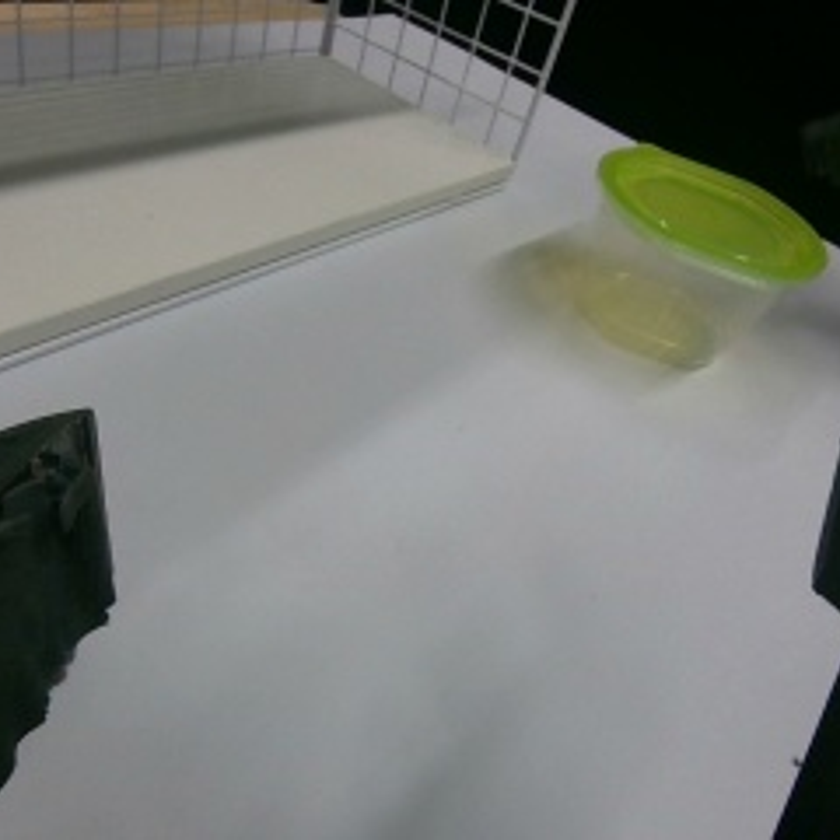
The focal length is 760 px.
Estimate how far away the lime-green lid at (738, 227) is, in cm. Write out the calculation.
Physical span ≈ 10.1 cm
Edges: (598, 166), (823, 264)
Span in the image = √((823 − 598)² + (264 − 166)²) = 245 px
Distance from the camera = focal length × physical span / span in the image = 760 × 10.1 / 245 = 31.3 cm
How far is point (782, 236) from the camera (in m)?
0.33
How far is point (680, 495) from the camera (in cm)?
27.8
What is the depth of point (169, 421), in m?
0.24
